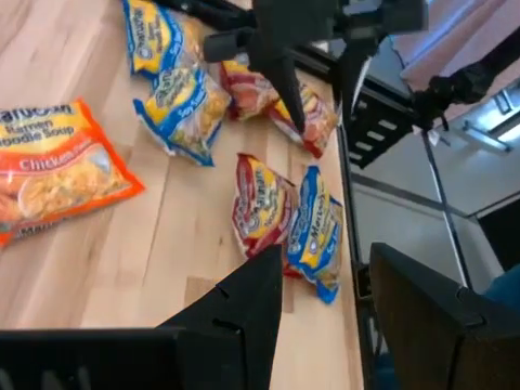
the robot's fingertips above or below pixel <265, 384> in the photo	above
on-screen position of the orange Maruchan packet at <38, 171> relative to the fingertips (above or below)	above
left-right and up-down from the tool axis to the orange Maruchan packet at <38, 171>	left 24.4 centimetres, down 3.0 centimetres
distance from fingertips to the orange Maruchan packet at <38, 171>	32.3 centimetres
